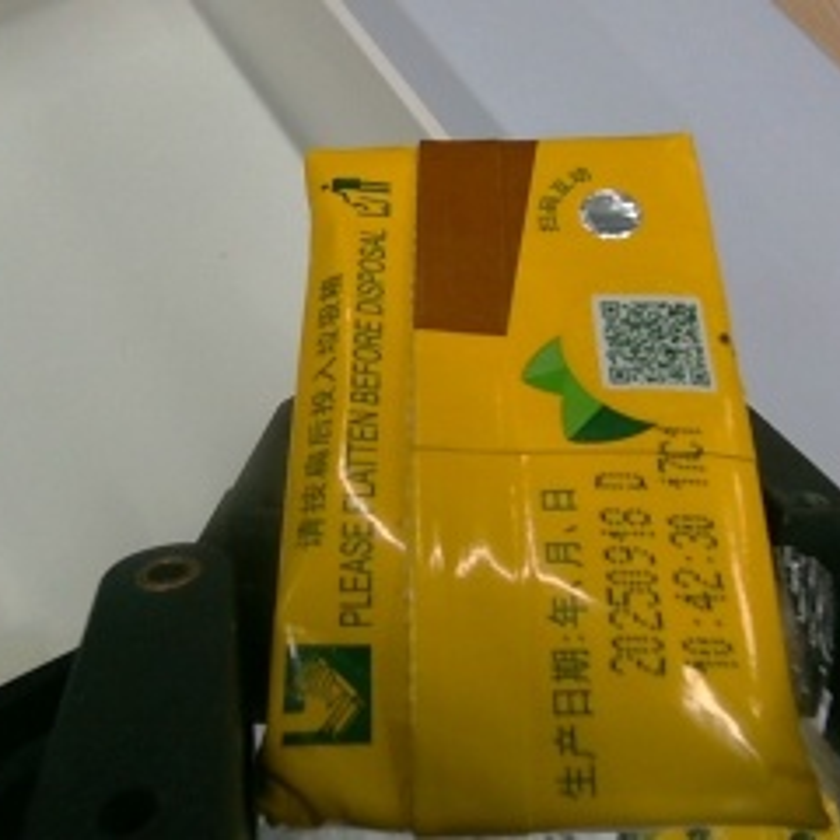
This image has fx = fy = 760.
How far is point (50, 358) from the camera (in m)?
0.275
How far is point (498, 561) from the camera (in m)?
0.071
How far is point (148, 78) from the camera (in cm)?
31.8
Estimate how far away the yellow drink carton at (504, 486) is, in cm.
7.5
